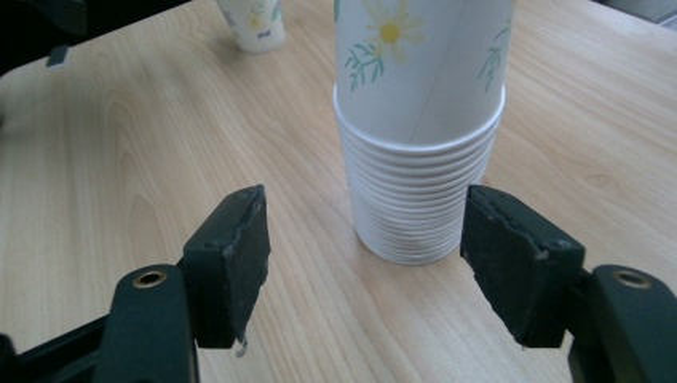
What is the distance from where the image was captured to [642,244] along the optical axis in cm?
20.0

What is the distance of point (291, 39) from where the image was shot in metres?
0.39

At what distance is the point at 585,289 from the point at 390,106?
0.08 m

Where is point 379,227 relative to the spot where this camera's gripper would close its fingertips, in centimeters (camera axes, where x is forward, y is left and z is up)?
(7.6, -1.4, -1.3)

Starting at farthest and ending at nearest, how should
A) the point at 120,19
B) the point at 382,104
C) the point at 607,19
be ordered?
1. the point at 120,19
2. the point at 607,19
3. the point at 382,104

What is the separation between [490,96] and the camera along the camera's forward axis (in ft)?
0.41

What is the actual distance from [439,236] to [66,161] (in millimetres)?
334

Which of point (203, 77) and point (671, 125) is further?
point (203, 77)

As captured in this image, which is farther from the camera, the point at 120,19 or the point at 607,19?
the point at 120,19

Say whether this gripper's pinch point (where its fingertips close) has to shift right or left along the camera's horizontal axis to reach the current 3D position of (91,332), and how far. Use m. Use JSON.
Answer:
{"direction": "left", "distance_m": 0.054}

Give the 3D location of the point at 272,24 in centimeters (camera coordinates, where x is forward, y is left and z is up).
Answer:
(36.1, 6.8, 17.4)

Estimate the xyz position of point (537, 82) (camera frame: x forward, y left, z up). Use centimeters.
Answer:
(29.3, -17.0, 9.3)

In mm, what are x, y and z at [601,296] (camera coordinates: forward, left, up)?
(60, -46, -18)

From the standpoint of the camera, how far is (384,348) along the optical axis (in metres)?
0.18

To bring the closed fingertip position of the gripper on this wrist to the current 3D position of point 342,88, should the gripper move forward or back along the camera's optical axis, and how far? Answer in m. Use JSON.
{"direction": "forward", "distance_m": 0.023}

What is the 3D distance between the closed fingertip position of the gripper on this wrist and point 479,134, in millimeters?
60

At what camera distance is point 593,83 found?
28.4 centimetres

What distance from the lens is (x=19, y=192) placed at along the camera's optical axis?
300mm

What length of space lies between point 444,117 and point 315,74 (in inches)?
9.59

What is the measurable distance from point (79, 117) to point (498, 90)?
0.40m

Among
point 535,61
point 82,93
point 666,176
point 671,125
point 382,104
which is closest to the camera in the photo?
point 382,104

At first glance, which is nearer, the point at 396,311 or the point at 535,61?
the point at 396,311

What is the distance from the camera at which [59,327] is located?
0.717ft

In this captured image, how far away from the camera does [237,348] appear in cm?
19.6

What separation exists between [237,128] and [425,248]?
0.20m

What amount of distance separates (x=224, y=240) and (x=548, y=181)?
0.23m

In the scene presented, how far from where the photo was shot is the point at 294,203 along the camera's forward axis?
25.1cm
